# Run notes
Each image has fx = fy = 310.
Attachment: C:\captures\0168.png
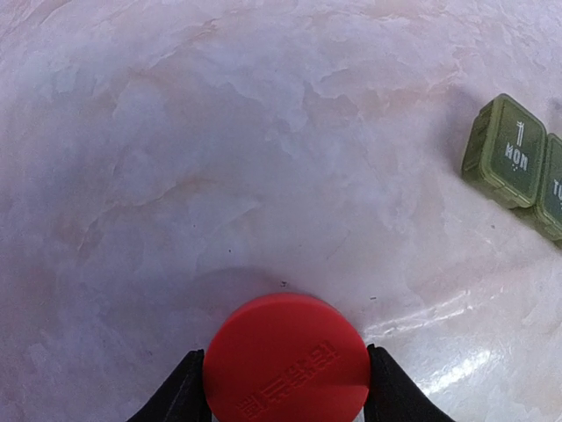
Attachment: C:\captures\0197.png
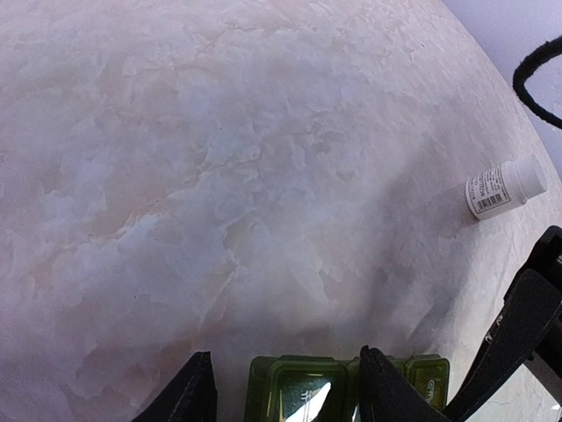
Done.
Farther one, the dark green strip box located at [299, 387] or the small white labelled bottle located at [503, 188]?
The small white labelled bottle
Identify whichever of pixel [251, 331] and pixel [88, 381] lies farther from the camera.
Pixel [251, 331]
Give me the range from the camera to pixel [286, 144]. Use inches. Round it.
6 inches
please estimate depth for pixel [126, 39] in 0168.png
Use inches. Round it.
5 inches
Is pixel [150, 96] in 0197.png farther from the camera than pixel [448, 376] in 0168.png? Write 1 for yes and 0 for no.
1
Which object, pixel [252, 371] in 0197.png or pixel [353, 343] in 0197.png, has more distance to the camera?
Pixel [353, 343] in 0197.png
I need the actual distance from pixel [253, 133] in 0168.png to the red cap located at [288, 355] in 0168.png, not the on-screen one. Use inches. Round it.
3 inches
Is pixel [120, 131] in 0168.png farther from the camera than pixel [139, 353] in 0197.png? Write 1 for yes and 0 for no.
1
